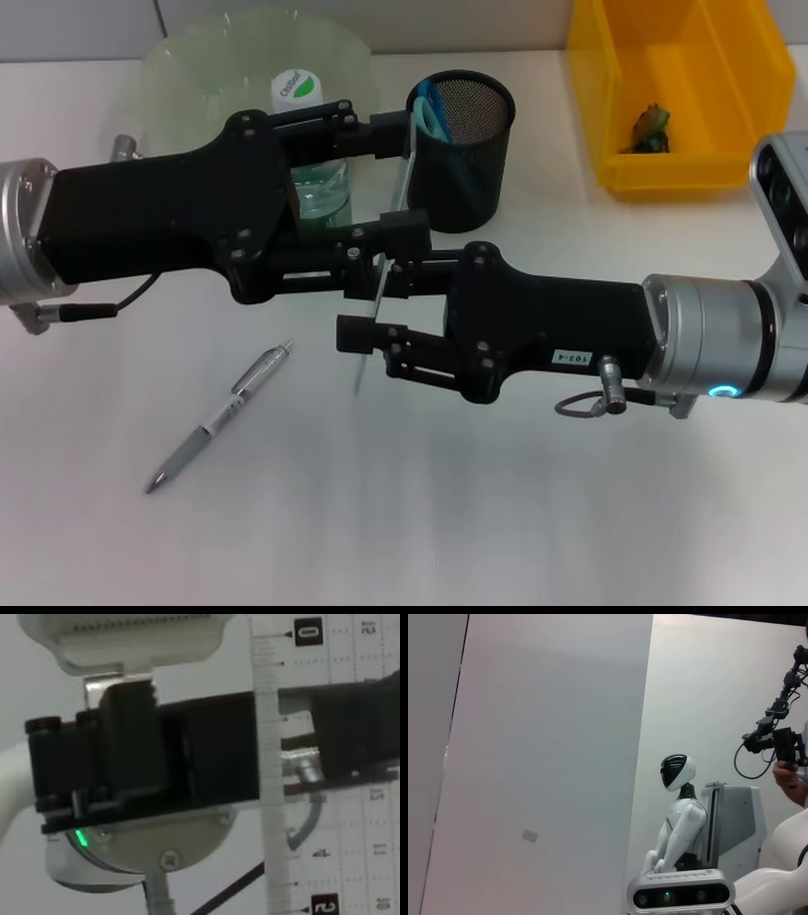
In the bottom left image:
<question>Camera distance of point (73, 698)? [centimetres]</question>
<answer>74.6</answer>
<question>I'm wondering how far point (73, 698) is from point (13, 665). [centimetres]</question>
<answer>5.8</answer>
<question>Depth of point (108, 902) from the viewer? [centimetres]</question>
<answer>74.8</answer>
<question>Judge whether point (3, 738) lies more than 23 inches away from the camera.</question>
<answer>Yes.</answer>
